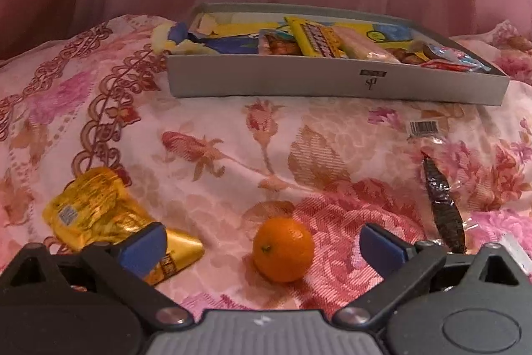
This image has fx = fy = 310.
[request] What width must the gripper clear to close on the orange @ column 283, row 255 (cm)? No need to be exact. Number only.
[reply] 4
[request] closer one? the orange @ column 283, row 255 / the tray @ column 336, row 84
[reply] orange
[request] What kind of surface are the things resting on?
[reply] A pink floral cloth
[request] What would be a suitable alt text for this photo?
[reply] A robot gripper faces a small orange fruit lying between two packaged items, with a tray of packets behind.
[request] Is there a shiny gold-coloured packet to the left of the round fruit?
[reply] Yes, there is
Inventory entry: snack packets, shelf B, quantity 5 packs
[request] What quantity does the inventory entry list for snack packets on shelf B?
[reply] The entry lists 5 packs of snack packets.
